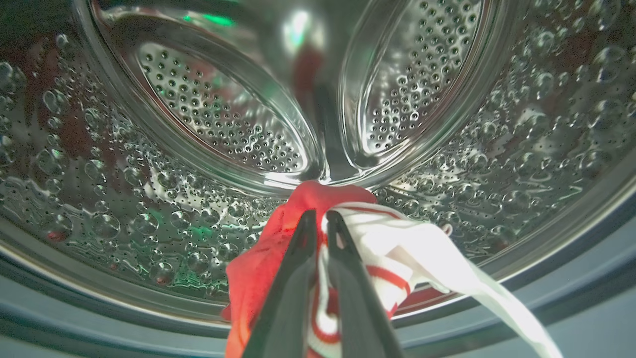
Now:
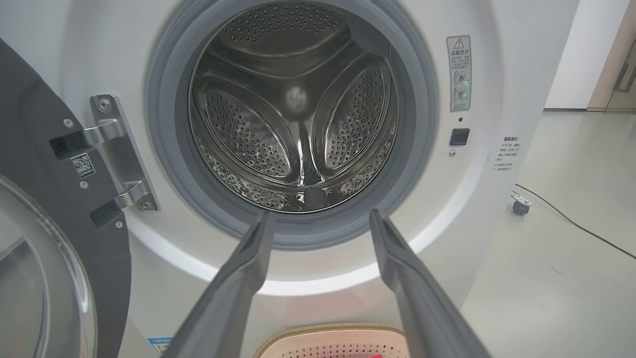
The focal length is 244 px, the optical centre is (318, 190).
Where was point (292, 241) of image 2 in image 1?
out of view
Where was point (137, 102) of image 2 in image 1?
out of view
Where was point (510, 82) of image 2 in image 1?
out of view
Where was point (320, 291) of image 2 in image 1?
out of view
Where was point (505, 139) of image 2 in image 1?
out of view
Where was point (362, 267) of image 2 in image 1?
out of view
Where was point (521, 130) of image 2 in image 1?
out of view
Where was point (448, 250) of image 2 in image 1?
out of view
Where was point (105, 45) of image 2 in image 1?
out of view
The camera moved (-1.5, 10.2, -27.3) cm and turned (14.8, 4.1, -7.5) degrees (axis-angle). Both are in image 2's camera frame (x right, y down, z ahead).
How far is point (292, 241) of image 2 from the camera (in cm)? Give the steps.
In image 1: out of view, so can't triangulate
Depth ≈ 33.2 cm
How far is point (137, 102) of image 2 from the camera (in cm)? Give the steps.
In image 1: out of view, so can't triangulate
Depth ≈ 23.4 cm
